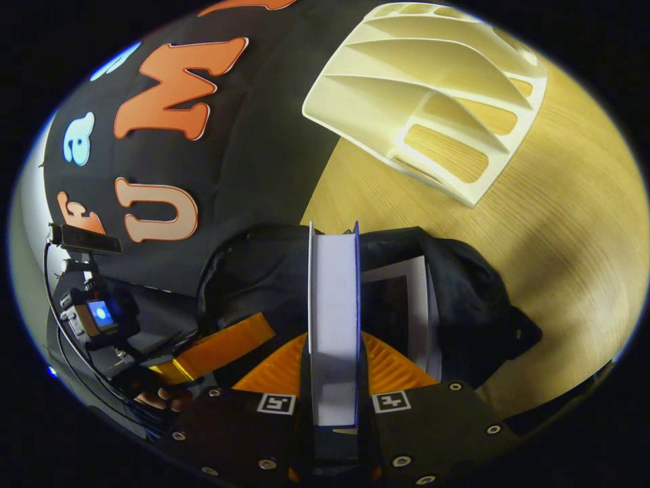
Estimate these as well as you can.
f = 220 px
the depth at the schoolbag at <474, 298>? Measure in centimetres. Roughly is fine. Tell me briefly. Looks like 16 cm.
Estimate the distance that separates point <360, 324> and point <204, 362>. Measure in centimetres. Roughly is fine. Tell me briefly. That's roughly 12 cm.
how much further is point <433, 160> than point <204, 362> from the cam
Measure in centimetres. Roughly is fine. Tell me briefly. My estimate is 14 cm.
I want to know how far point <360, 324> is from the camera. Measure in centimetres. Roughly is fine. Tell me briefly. Roughly 12 cm.
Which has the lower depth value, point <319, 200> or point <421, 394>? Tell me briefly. The closer one is point <421, 394>.
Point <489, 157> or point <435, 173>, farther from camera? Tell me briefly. Farther: point <435, 173>
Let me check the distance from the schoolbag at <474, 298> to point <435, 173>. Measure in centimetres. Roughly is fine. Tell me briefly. It comes to 19 cm.
